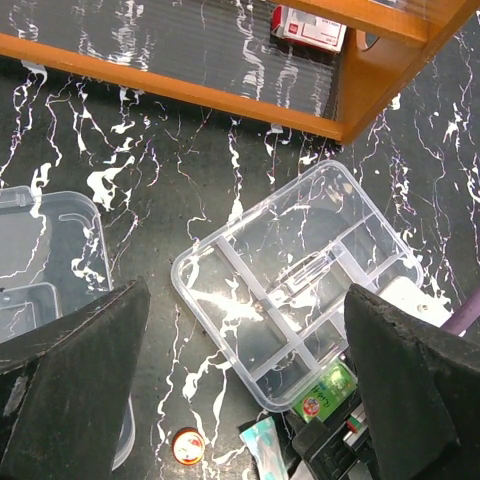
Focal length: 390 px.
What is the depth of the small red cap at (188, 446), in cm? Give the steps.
Physical span: about 2.6 cm
Edge pixels: (171, 446), (204, 446)
Apparent span = 204 - 171 = 33 px
Depth = focal length * physical span / apparent span = 390 * 2.6 / 33 = 30.7 cm
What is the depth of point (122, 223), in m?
0.352
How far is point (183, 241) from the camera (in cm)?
36.0
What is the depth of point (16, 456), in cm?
6.9
